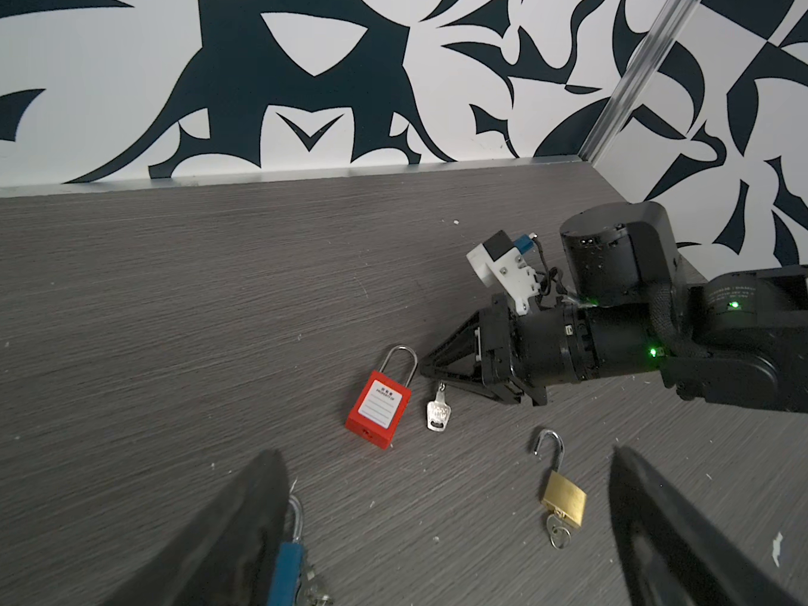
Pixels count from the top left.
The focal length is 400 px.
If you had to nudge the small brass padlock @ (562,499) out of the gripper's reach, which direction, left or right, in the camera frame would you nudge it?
right
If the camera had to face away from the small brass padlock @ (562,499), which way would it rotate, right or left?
left
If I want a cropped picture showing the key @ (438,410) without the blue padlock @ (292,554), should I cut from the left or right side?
left
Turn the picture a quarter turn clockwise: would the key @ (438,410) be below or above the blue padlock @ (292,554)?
below
